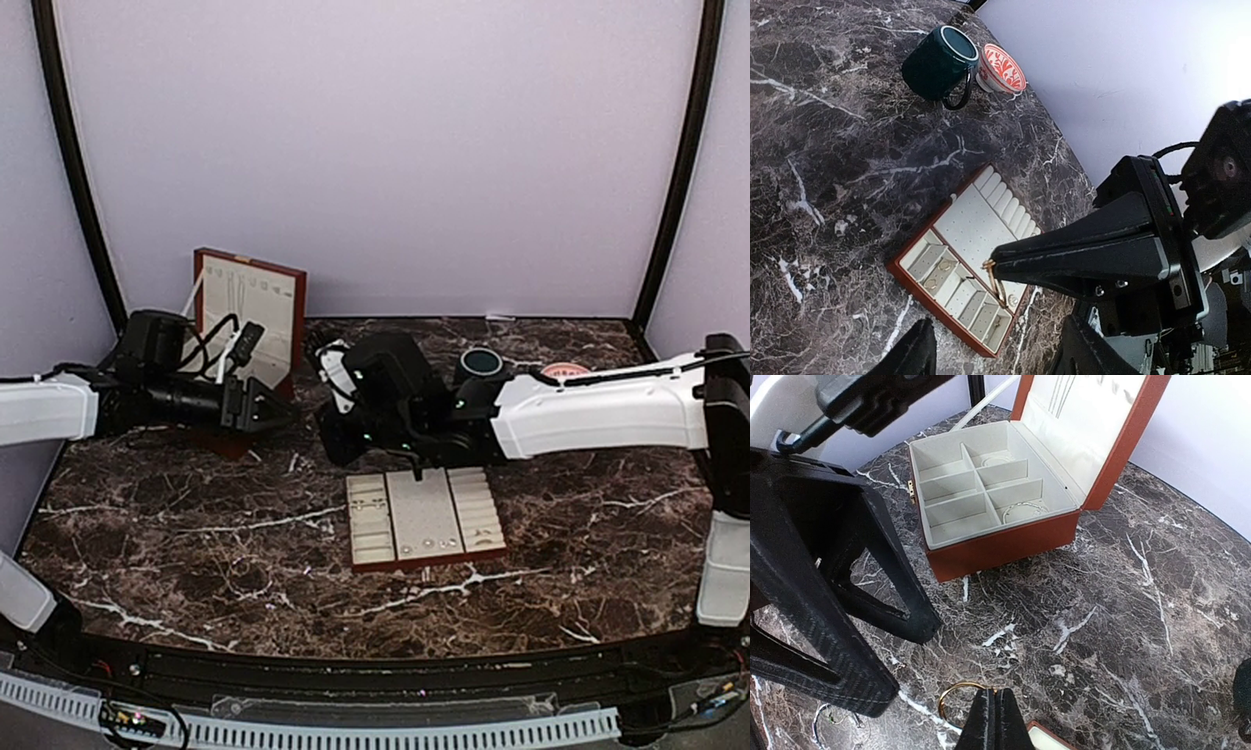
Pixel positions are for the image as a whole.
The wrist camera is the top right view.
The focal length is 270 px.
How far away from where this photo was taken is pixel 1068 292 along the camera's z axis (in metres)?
0.142

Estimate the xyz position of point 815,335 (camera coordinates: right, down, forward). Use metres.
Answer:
(-0.145, 0.121, 0.163)

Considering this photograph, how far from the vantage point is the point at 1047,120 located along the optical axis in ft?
2.192

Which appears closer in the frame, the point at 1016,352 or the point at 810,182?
the point at 810,182

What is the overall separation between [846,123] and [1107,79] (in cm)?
65.5

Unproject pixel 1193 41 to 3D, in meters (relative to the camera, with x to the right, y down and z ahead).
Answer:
(0.519, -0.382, 0.490)

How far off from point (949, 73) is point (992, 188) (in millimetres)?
170

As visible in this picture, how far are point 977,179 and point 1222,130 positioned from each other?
0.986 ft

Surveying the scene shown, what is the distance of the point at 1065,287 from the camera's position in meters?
0.137

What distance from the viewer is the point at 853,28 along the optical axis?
1.027ft

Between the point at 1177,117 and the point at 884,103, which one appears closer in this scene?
the point at 884,103

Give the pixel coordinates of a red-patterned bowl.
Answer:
(1000, 70)

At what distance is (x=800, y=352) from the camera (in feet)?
0.482

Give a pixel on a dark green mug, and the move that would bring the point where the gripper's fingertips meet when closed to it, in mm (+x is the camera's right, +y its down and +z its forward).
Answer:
[934,65], offset (-82, -218, 235)

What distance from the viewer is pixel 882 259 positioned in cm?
23.8

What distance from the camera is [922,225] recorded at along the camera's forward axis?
0.273 m

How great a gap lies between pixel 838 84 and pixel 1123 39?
0.674 m

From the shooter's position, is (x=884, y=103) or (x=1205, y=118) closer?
(x=884, y=103)

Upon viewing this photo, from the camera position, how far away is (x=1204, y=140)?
0.080m
